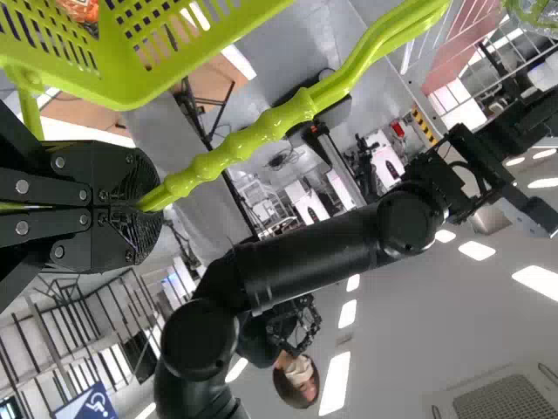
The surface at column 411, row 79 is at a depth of 0.59 m.
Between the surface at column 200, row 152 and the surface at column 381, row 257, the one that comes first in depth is the surface at column 381, row 257.
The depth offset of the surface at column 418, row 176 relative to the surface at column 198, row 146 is -1.17 m.
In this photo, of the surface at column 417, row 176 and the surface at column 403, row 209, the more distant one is the surface at column 417, row 176.
